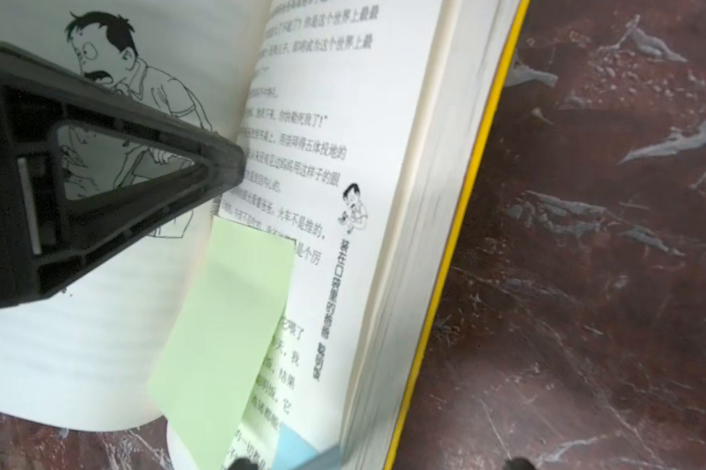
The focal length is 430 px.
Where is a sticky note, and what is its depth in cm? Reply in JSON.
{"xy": [208, 367], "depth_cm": 17.0}
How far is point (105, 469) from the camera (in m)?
0.263
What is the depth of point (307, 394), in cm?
13.1
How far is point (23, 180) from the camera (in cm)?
11.7
